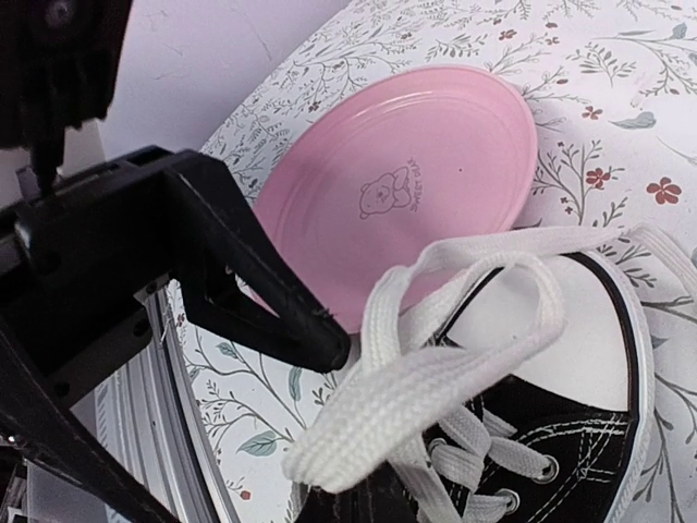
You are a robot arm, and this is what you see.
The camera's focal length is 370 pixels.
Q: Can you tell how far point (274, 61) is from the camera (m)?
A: The depth is 0.602 meters.
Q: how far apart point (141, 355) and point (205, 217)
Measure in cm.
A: Somewhere around 29.8 centimeters.
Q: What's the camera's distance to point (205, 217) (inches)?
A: It's 4.2 inches away.
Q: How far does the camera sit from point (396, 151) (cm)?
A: 24.2 centimeters, roughly.
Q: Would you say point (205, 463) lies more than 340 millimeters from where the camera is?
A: no
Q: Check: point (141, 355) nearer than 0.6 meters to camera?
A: yes
